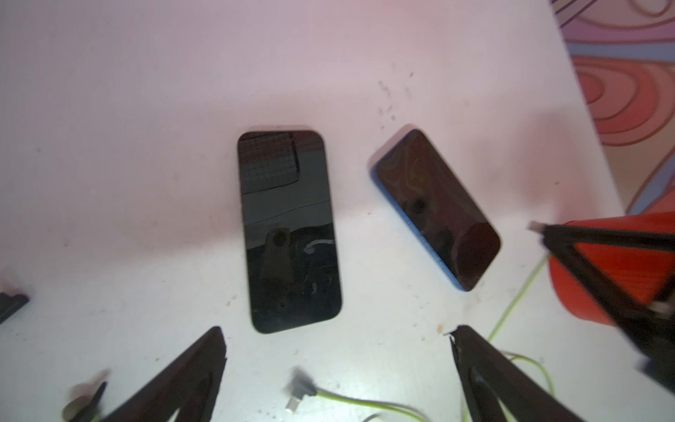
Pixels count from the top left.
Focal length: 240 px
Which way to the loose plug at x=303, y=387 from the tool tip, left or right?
Left, that's it.
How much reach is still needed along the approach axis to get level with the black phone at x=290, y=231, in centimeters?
Approx. 10.1 centimeters.
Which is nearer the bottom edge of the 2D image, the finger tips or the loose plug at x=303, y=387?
The loose plug at x=303, y=387 is closer to the bottom edge than the finger tips.
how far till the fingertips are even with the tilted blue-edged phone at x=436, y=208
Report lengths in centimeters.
About 14.3 centimeters, forward only.
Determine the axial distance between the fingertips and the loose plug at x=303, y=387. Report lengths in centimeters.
I'd say 4.1 centimeters.
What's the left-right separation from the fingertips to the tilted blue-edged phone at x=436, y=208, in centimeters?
Around 9.6 centimeters to the right.
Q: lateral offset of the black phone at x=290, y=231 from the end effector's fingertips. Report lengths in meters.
0.039 meters to the left or so.
